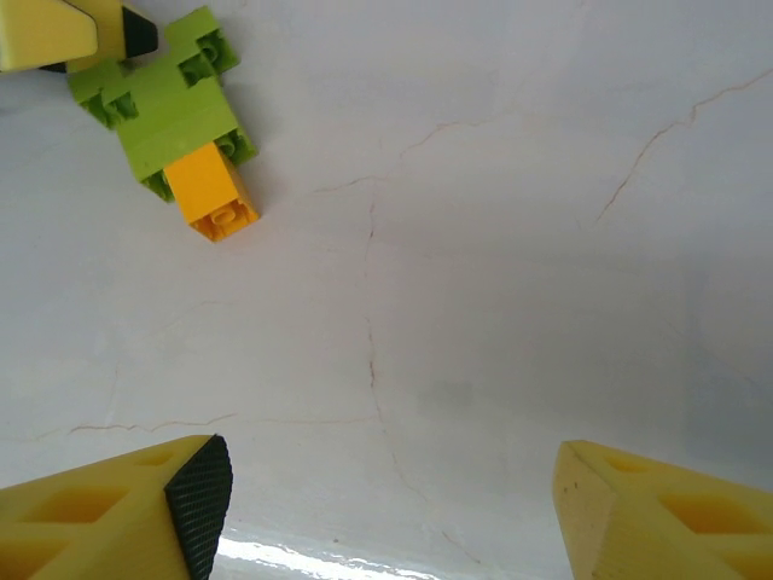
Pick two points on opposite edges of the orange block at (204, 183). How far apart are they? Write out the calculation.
True size ≈ 4.8 cm
Endpoints: (190, 154), (230, 234)
Size in the image = √((230 − 190)² + (234 − 154)²) = 89 px
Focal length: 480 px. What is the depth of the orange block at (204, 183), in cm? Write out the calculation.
Depth = focal length × true size ÷ size in the image = 480 × 4.8 ÷ 89 = 25.9 cm
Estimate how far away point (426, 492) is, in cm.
23.4
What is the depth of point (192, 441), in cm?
8.7
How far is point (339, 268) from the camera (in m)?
0.265
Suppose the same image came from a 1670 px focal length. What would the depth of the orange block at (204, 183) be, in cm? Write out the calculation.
Depth = focal length × true size ÷ size in the image = 1670 × 4.8 ÷ 89 = 90.1 cm
